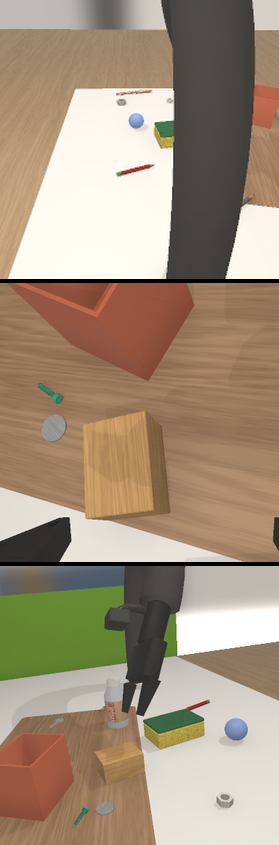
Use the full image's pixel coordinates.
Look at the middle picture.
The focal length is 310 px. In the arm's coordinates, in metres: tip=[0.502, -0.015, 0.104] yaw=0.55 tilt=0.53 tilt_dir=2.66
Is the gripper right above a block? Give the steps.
Block: at (125, 467)
Where the gripper would land: (202, 530)
Error right in the image ≈ -0.045 m
Error up in the image ≈ 0.041 m
Image right, in the arm's axes = (cos(yaw), sin(yaw)) = (cos(0.55), sin(0.55)) = (0.853, 0.523)
Image up, in the arm's axes = (-sin(yaw), cos(yaw)) = (-0.523, 0.853)
Move = error right · image right + error up · image up = -0.045 · (0.853, 0.523) + 0.041 · (-0.523, 0.853) = (-0.060, 0.011) m
Goal = tip + move = (0.502, -0.015) + (-0.060, 0.011) = (0.442, -0.004) m
Length of the move = √((-0.060)² + 0.011²) = 0.061 m
Lined up (within 0.02 m)? 0.061 ≥ 0.02, so no
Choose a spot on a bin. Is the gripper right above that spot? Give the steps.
Bin: at (122, 316)
Where the gripper would land: (202, 530)
Error right in the image ≈ -0.036 m
Error up in the image ≈ 0.135 m
Image right, in the arm's axes = (cos(yaw), sin(yaw)) = (cos(0.55), sin(0.55)) = (0.853, 0.523)
Image up, in the arm's axes = (-sin(yaw), cos(yaw)) = (-0.523, 0.853)
Move = error right · image right + error up · image up = -0.036 · (0.853, 0.523) + 0.135 · (-0.523, 0.853) = (-0.101, 0.096) m
Goal = tip + move = (0.502, -0.015) + (-0.101, 0.096) = (0.401, 0.081) m
Length of the move = √((-0.101)² + 0.096²) = 0.139 m
Lined up (within 0.02 m)? 0.139 ≥ 0.02, so no
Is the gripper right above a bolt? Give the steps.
Bolt: at (54, 396)
Where the gripper would land: (202, 530)
Error right in the image ≈ -0.130 m
Error up in the image ≈ 0.116 m
Image right, in the arm's axes = (cos(yaw), sin(yaw)) = (cos(0.55), sin(0.55)) = (0.853, 0.523)
Image up, in the arm's axes = (-sin(yaw), cos(yaw)) = (-0.523, 0.853)
Move = error right · image right + error up · image up = -0.130 · (0.853, 0.523) + 0.116 · (-0.523, 0.853) = (-0.172, 0.031) m
Goal = tip + move = (0.502, -0.015) + (-0.172, 0.031) = (0.330, 0.016) m
Length of the move = √((-0.172)² + 0.031²) = 0.175 m
Lined up (within 0.02 m)? 0.175 ≥ 0.02, so no
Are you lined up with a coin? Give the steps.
Coin: at (53, 428)
Where the gripper would land: (202, 530)
Error right in the image ≈ -0.133 m
Error up in the image ≈ 0.090 m
Image right, in the arm's axes = (cos(yaw), sin(yaw)) = (cos(0.55), sin(0.55)) = (0.853, 0.523)
Image up, in the arm's axes = (-sin(yaw), cos(yaw)) = (-0.523, 0.853)
Move = error right · image right + error up · image up = -0.133 · (0.853, 0.523) + 0.090 · (-0.523, 0.853) = (-0.161, 0.007) m
Goal = tip + move = (0.502, -0.015) + (-0.161, 0.007) = (0.341, -0.008) m
Length of the move = √((-0.161)² + 0.007²) = 0.161 m
Lined up (within 0.02 m)? 0.161 ≥ 0.02, so no
